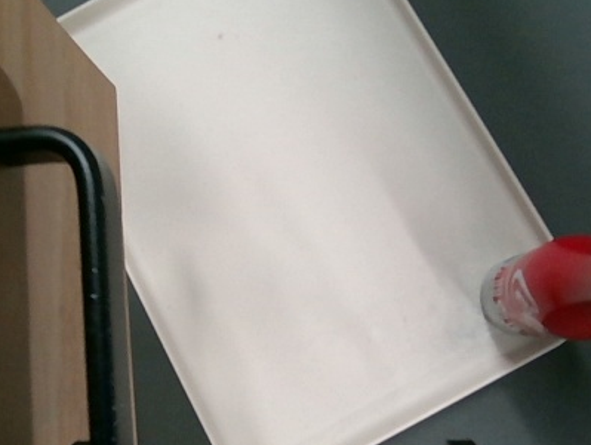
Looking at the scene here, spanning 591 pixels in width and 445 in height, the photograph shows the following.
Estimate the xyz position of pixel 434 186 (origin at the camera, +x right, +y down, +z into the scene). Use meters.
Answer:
(0.100, -0.026, 0.412)

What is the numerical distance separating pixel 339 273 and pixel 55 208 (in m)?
0.24

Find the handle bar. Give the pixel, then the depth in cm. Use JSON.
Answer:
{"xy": [99, 343], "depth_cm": 13.4}

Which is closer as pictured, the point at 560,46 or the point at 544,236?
the point at 544,236

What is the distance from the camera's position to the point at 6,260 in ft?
0.52

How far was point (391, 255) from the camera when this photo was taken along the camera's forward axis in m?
0.41

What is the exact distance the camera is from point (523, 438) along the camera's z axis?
1.236 feet

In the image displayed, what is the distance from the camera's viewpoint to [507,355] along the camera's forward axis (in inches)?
15.23

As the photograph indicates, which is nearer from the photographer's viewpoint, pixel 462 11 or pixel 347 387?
pixel 347 387

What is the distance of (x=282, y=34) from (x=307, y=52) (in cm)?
2.4

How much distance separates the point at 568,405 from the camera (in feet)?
1.24

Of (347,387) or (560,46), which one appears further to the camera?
(560,46)

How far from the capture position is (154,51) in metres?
0.45

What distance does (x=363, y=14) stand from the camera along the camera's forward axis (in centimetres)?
43.9

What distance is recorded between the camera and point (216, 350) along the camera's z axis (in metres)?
0.40

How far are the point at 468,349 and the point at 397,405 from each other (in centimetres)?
6.3

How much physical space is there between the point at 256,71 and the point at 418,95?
12.2 centimetres

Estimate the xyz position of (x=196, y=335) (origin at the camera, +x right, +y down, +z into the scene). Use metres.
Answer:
(-0.071, 0.082, 0.407)
